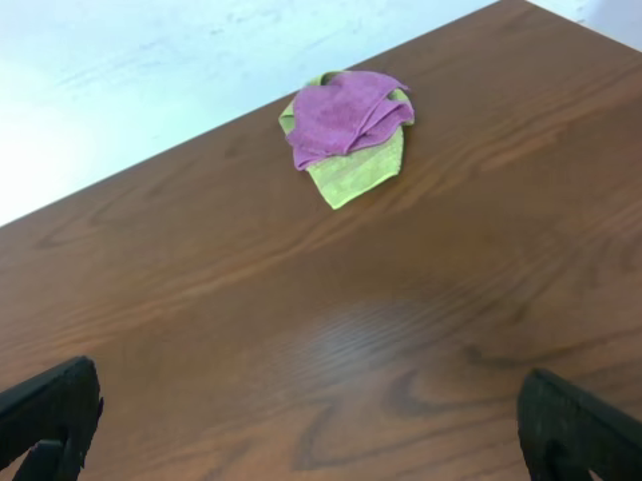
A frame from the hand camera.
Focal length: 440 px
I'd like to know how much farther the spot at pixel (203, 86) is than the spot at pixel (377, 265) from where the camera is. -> 24.2 centimetres farther.
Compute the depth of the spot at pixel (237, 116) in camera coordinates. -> It's 76.2 centimetres away.
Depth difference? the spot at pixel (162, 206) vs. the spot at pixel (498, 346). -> by 26.3 centimetres
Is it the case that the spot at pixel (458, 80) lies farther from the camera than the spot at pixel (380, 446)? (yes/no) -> yes
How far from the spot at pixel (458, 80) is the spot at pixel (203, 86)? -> approx 40.3 centimetres
